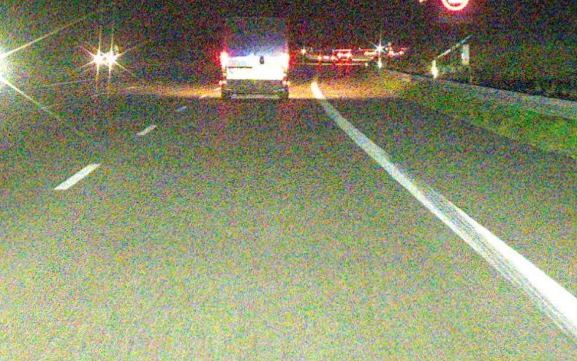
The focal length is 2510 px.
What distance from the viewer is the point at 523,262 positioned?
18.0 m

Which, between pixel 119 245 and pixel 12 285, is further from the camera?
pixel 119 245

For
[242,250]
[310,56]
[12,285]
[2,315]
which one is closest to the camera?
[2,315]

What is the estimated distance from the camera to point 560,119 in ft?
142

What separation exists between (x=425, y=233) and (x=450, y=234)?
0.33 metres

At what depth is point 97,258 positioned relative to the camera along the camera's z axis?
17980 millimetres

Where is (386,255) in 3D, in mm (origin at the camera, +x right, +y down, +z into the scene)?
(722, 545, 18483)

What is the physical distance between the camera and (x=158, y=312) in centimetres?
1442

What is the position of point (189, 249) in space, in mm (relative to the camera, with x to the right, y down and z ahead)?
(-744, 514, 18853)

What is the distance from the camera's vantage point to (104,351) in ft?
41.0

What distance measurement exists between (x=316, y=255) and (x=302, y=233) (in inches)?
86.2

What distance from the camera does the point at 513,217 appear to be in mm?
22835

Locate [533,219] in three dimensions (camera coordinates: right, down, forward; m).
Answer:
(2.19, 0.34, 22.44)

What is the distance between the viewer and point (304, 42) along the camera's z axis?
7250 cm

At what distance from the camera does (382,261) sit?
18.1 meters

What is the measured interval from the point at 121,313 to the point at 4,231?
613 centimetres

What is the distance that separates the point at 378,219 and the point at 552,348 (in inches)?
371

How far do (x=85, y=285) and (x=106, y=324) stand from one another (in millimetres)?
2072

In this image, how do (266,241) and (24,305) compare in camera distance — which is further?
(266,241)

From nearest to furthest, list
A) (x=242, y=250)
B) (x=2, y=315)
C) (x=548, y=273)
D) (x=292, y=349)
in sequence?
1. (x=292, y=349)
2. (x=2, y=315)
3. (x=548, y=273)
4. (x=242, y=250)

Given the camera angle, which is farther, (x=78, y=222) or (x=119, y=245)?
(x=78, y=222)

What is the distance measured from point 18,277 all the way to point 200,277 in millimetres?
1205

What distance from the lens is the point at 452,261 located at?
58.9 ft
